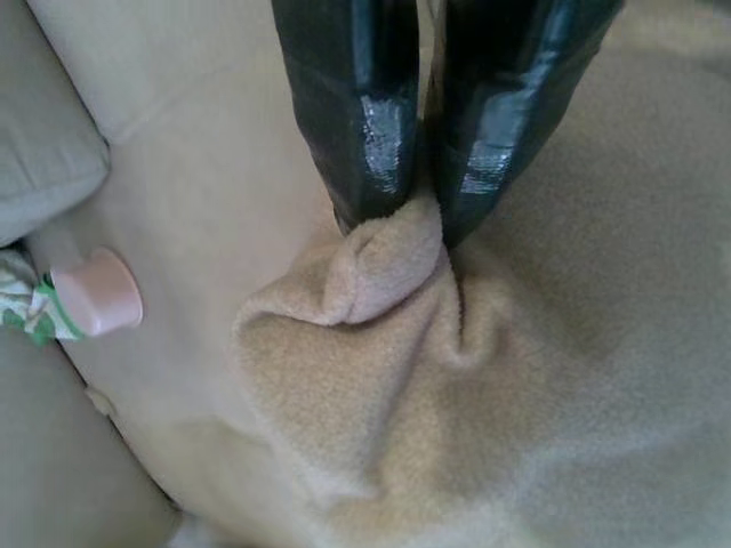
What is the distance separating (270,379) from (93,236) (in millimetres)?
396

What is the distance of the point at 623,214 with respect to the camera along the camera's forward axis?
0.097 metres

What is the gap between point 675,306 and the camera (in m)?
0.091

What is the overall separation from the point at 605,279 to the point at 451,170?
0.048 m

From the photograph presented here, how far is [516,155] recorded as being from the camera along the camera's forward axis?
63 millimetres

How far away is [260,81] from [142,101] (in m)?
0.099

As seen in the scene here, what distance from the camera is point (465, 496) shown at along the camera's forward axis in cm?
8.5

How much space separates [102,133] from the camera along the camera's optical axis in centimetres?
32.7

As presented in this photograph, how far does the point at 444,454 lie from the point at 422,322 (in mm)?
26

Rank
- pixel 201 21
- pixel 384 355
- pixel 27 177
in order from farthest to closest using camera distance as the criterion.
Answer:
pixel 27 177, pixel 201 21, pixel 384 355

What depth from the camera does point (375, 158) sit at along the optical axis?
2.47 inches

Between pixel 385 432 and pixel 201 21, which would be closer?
pixel 385 432

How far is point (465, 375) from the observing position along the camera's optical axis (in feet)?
0.286

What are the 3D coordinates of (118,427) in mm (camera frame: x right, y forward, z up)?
(-394, 716, -227)

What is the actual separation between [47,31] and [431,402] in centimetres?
36.7

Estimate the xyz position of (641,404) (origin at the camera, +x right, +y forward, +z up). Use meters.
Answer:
(0.054, 0.090, -0.024)

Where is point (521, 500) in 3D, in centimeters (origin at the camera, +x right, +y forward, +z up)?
(3.0, 9.1, -4.3)

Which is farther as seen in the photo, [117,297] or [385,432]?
[117,297]

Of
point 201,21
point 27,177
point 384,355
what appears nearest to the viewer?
point 384,355

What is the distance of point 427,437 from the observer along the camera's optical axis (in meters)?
0.086

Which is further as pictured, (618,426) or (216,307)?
(216,307)

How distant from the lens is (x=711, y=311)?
90 mm

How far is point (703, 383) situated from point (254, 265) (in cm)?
25.1
